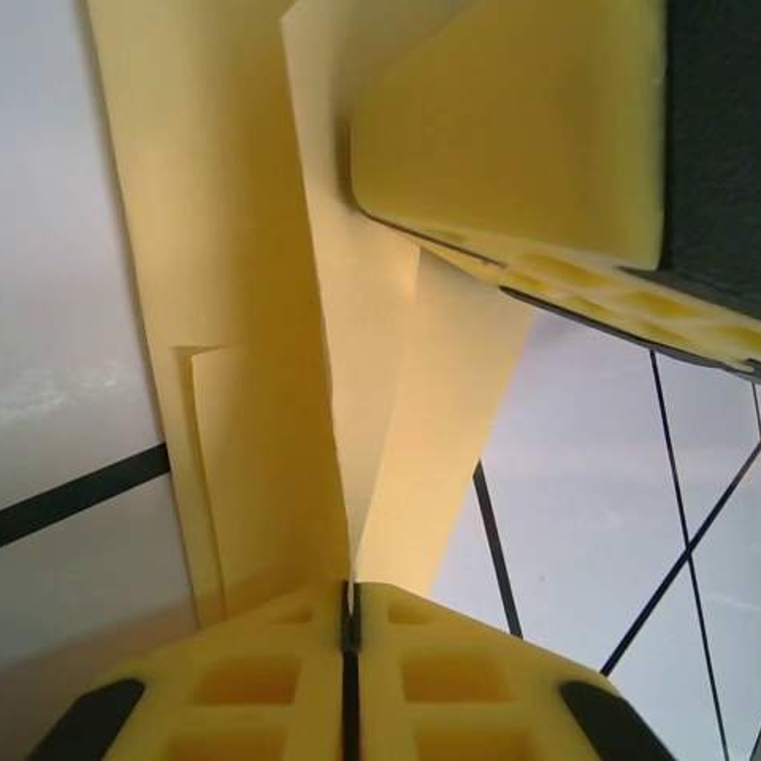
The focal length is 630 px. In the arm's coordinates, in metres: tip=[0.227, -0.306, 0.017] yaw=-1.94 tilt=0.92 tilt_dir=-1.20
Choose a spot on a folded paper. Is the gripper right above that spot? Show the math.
Folded paper: at (259, 316)
Going straight down, the gripper lands at: (312, 602)
Error right in the picture ≈ -0.015 m
Error up in the picture ≈ 0.044 m
Picture right, in the arm's axes = (cos(yaw), sin(yaw)) = (cos(-1.94), sin(-1.94)) = (-0.361, -0.933)
Picture up, in the arm's axes = (-sin(yaw), cos(yaw)) = (0.933, -0.361)
Move = error right × picture right + error up × picture up = -0.015 × (-0.361, -0.933) + 0.044 × (0.933, -0.361) = (0.046, -0.002) m
New position = tip + move = (0.227, -0.306) + (0.046, -0.002) = (0.273, -0.308) m
Distance to move = √(0.046² + (-0.002)²) = 0.046 m
Lined up (within 0.02 m)? 0.046 ≥ 0.02, so no
